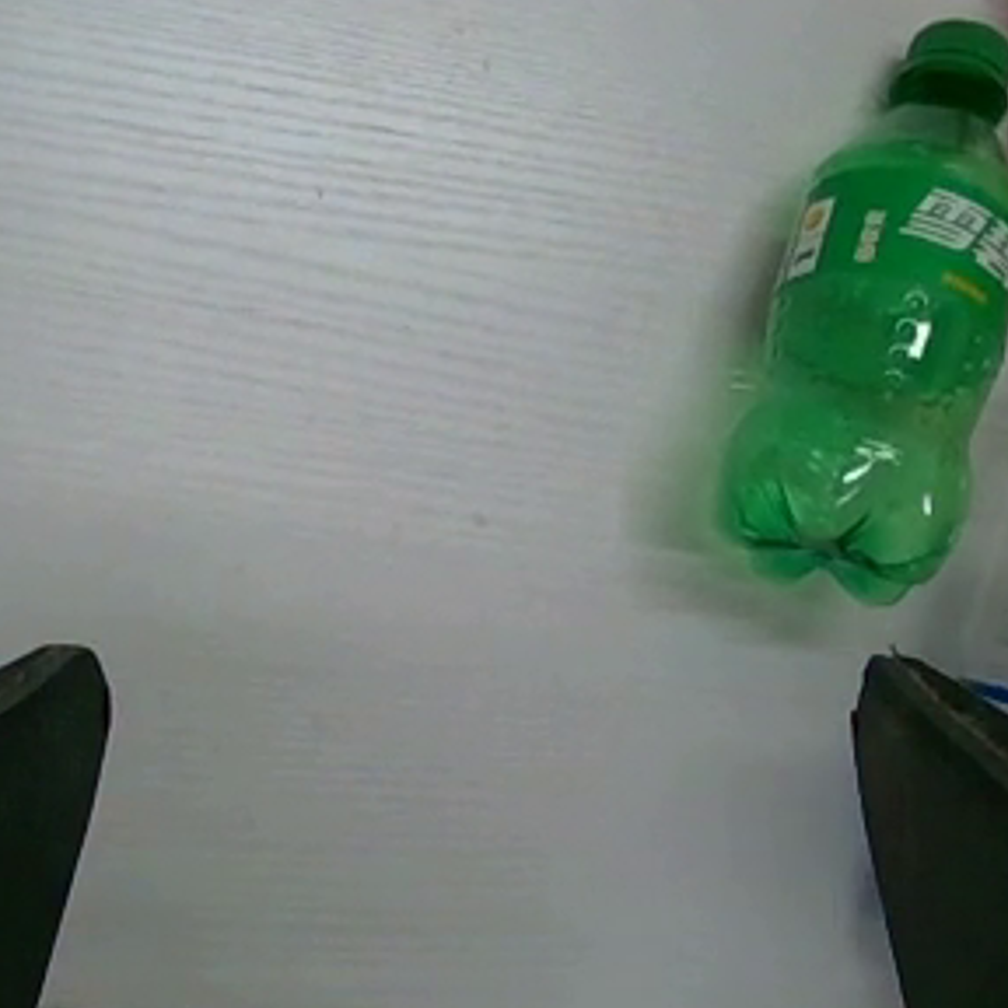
Does the green bottle measure less than 10 cm from side to side?
Answer: yes
